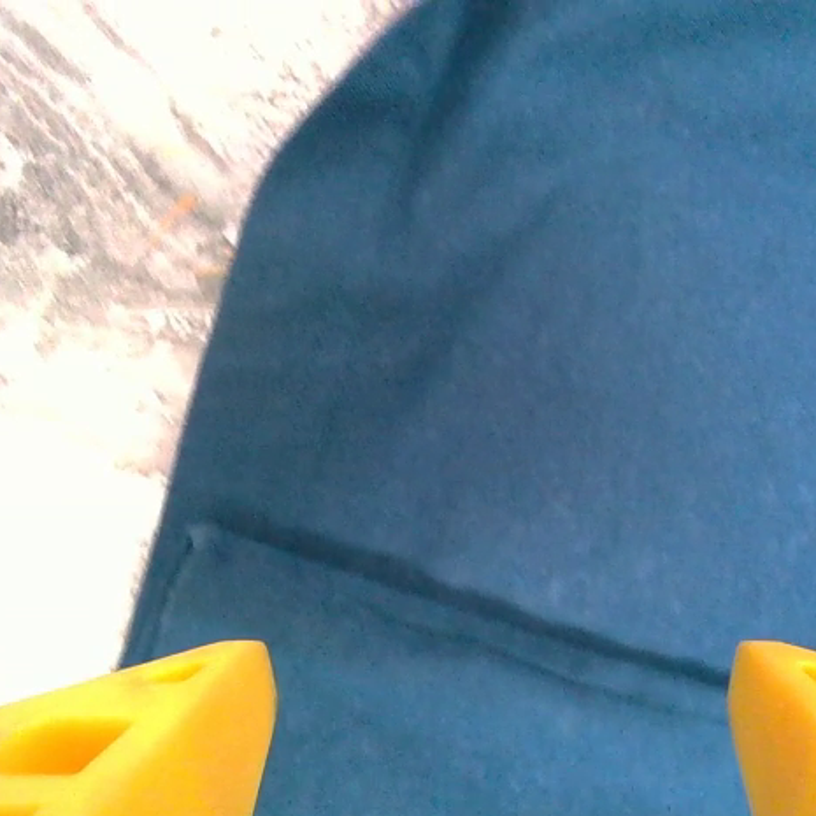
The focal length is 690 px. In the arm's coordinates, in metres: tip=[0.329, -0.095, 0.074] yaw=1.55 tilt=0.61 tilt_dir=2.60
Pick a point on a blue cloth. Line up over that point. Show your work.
Blue cloth: pixel (625, 358)
Going straight down, the gripper lands at: (413, 603)
Offset right in the image ≈ 0.051 m
Offset up in the image ≈ 0.055 m
Image right, in the arm's axes = (cos(yaw), sin(yaw)) = (cos(1.55), sin(1.55)) = (0.021, 1.000)
Image up, in the arm's axes = (-sin(yaw), cos(yaw)) = (-1.000, 0.021)
Move = offset right × image right + offset up × image up = 0.051 × (0.021, 1.000) + 0.055 × (-1.000, 0.021) = (-0.054, 0.052) m
Goal = tip + move = (0.329, -0.095) + (-0.054, 0.052) = (0.275, -0.043) m
Distance to move = √((-0.054)² + 0.052²) = 0.075 m
Lined up to begin with (within 0.02 m)? 0.075 ≥ 0.02, so no
